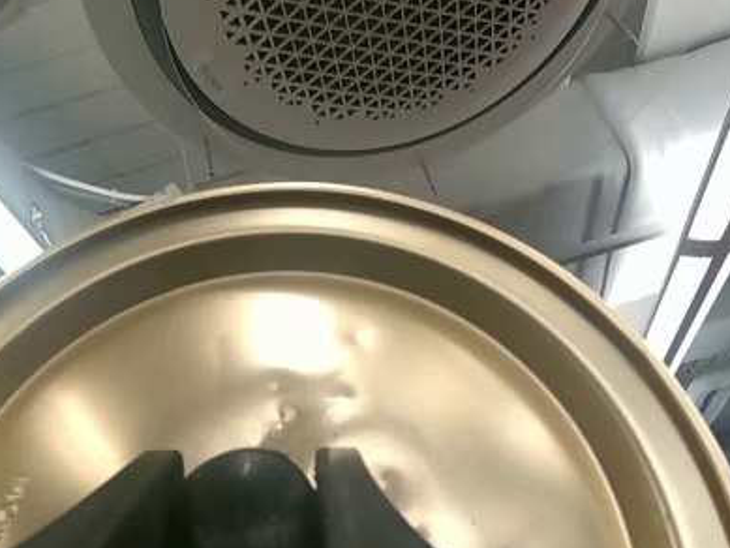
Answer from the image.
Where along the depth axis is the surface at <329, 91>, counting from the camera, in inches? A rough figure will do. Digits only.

52

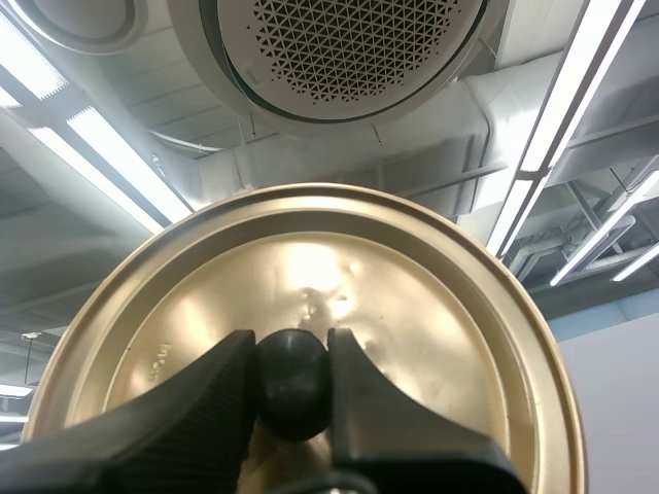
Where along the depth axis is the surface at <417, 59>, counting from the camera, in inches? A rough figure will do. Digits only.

50

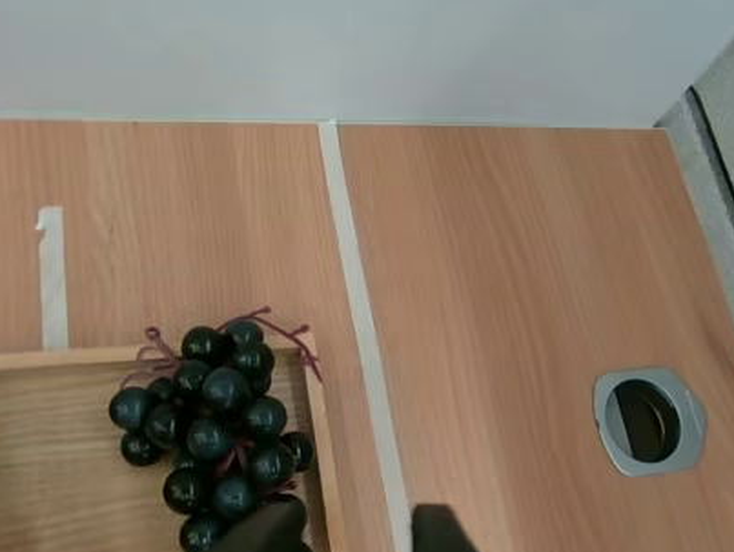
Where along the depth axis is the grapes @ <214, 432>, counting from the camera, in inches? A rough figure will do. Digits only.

13

